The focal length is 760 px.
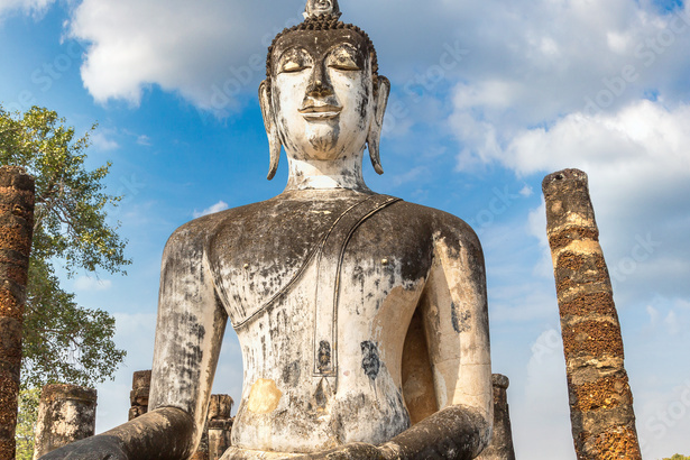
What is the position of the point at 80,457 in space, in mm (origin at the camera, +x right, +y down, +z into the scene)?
(-1109, 951, 3105)

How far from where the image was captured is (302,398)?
4011 mm

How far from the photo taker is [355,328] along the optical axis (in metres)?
4.21

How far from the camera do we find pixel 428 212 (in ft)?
15.4

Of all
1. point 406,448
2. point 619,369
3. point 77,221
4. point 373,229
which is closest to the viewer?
point 406,448

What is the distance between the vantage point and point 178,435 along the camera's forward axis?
4037 mm

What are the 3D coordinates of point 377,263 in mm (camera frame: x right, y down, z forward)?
(184, 190, 4328)

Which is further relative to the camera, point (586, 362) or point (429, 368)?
point (586, 362)

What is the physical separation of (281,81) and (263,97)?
0.59 metres

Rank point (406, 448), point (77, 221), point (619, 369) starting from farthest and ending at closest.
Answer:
point (77, 221) > point (619, 369) > point (406, 448)

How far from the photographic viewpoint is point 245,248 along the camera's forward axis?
4459 mm

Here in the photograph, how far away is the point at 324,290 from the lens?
4251mm

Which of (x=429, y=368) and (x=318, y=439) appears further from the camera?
(x=429, y=368)

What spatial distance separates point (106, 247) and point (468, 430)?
14.1 meters

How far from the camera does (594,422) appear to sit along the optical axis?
27.1ft

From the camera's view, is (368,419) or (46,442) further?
(46,442)

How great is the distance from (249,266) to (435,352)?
1.21m

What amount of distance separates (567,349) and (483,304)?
183 inches

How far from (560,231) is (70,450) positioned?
7.02m

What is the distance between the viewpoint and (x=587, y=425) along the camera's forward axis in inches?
327

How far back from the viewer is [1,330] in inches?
328

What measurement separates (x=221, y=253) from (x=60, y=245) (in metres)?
13.2

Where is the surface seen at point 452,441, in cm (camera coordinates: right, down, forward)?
(54, 105, 373)
